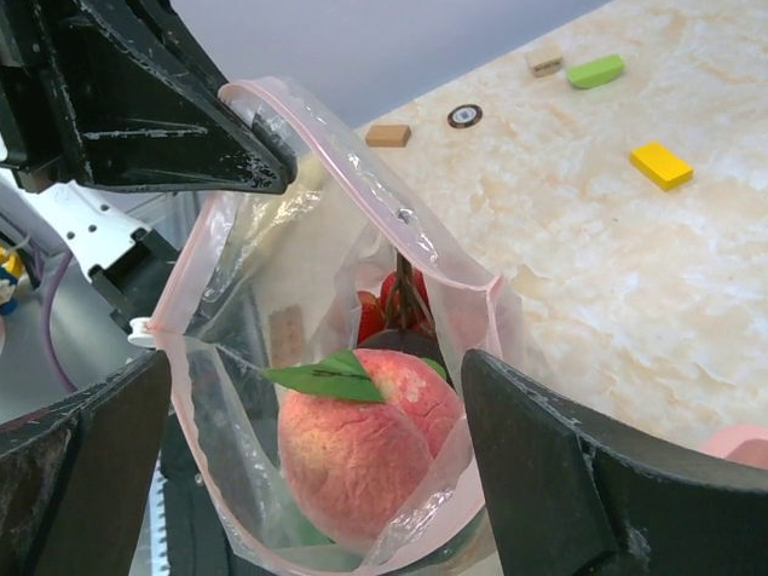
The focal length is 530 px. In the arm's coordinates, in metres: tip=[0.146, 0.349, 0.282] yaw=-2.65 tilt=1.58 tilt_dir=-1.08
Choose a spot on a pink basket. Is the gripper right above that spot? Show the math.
Pink basket: pixel (751, 445)
Going straight down, the gripper lands at: (356, 420)
Error right in the image: about 0.162 m
Error up in the image: about 0.025 m, after correcting for the viewing angle (in raw pixels, the point is below the landing spot)
Image right, in the arm's axes = (cos(yaw), sin(yaw)) = (cos(-2.65), sin(-2.65)) = (-0.882, -0.472)
Image up, in the arm's axes = (-sin(yaw), cos(yaw)) = (0.472, -0.882)
Move = error right * image right + error up * image up = 0.162 * (-0.882, -0.472) + 0.025 * (0.472, -0.882) = (-0.131, -0.099) m
Target = tip + move = (0.146, 0.349) + (-0.131, -0.099) = (0.015, 0.250) m
Distance to move = sqrt((-0.131)^2 + (-0.099)^2) = 0.164 m
Lined up (within 0.02 m)? 0.164 >= 0.02, so no
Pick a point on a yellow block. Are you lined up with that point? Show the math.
Yellow block: pixel (663, 167)
Going straight down, the gripper lands at: (356, 420)
Error right in the image: about 0.231 m
Error up in the image: about 0.294 m
Image right, in the arm's axes = (cos(yaw), sin(yaw)) = (cos(-2.65), sin(-2.65)) = (-0.882, -0.472)
Image up, in the arm's axes = (-sin(yaw), cos(yaw)) = (0.472, -0.882)
Move = error right * image right + error up * image up = 0.231 * (-0.882, -0.472) + 0.294 * (0.472, -0.882) = (-0.065, -0.368) m
Target = tip + move = (0.146, 0.349) + (-0.065, -0.368) = (0.081, -0.019) m
Distance to move = sqrt((-0.065)^2 + (-0.368)^2) = 0.374 m
Lined up (within 0.02 m)? 0.374 >= 0.02, so no
